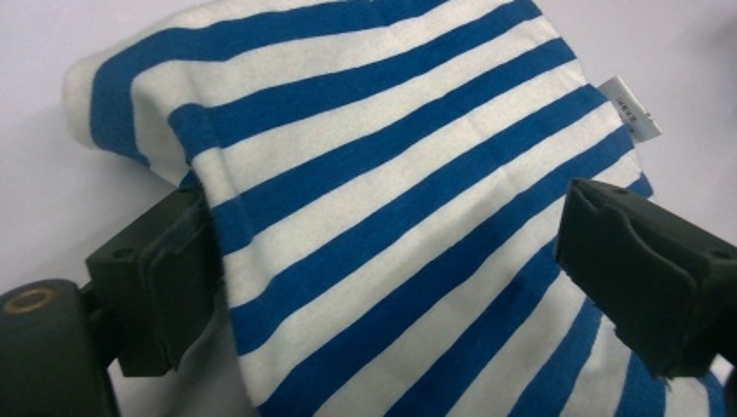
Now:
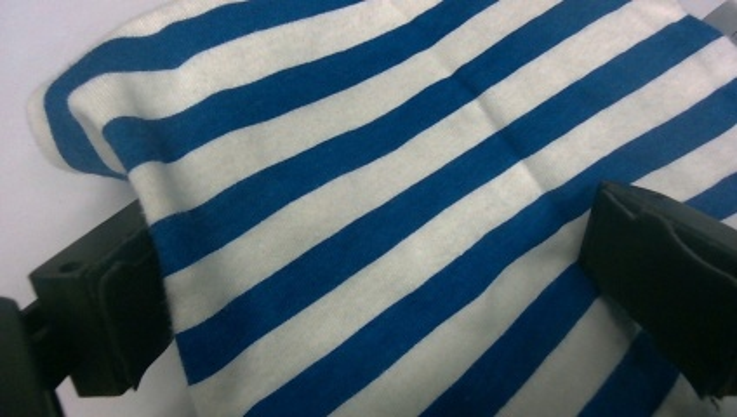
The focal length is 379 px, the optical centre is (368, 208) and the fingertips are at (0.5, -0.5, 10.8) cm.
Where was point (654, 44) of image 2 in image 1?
[574, 97]
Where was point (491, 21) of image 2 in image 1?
[470, 61]
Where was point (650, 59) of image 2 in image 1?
[574, 107]
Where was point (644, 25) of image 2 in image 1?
[567, 83]
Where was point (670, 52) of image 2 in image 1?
[583, 105]
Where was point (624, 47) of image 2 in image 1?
[559, 95]
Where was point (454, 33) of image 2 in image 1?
[443, 66]
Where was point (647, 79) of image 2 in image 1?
[573, 119]
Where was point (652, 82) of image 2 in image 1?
[576, 122]
